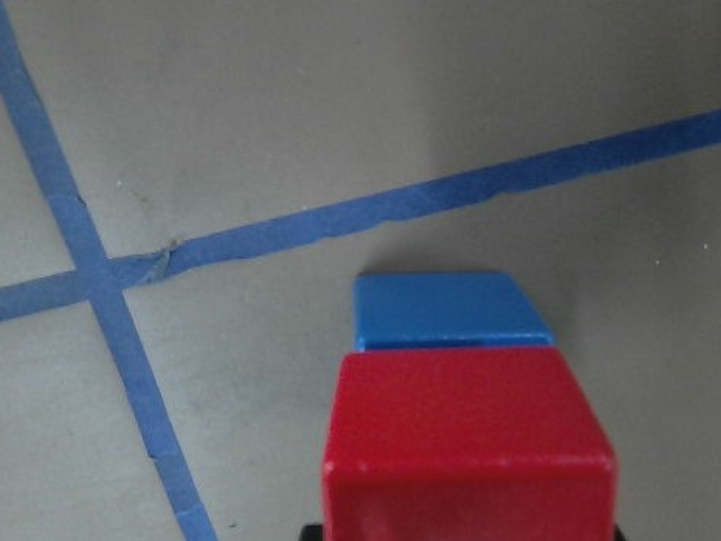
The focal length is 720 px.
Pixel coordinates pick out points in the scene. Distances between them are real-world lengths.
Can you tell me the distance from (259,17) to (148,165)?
0.168 ft

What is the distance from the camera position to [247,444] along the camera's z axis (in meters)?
0.236

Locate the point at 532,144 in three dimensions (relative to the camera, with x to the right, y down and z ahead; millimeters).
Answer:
(50, -36, 208)

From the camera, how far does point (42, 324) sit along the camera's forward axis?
0.222 m

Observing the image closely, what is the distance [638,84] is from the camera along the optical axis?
0.203 m

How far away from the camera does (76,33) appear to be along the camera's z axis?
0.197 meters

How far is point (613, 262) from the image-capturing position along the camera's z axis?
0.219m

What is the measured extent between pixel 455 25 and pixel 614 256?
8.4 cm

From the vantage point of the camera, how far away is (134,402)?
0.231 metres

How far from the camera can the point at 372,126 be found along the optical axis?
206 millimetres

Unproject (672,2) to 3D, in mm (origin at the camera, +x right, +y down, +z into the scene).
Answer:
(86, -74, 197)

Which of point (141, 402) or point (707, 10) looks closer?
point (707, 10)

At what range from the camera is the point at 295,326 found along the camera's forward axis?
0.735 feet

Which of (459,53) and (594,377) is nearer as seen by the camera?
(459,53)

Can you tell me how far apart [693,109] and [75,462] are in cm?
22.0

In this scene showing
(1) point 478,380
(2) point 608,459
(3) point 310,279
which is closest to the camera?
(2) point 608,459

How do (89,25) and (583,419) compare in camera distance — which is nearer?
(583,419)

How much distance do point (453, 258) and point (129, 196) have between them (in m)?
0.096

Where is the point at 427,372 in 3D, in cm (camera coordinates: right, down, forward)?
(1.4, 2.1, 14.7)

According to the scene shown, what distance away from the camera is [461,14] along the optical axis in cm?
19.7

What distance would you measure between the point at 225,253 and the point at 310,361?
0.043 metres

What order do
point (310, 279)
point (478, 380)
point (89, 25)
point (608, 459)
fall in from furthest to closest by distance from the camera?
point (310, 279)
point (89, 25)
point (478, 380)
point (608, 459)

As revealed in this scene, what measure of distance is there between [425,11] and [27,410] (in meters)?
0.170
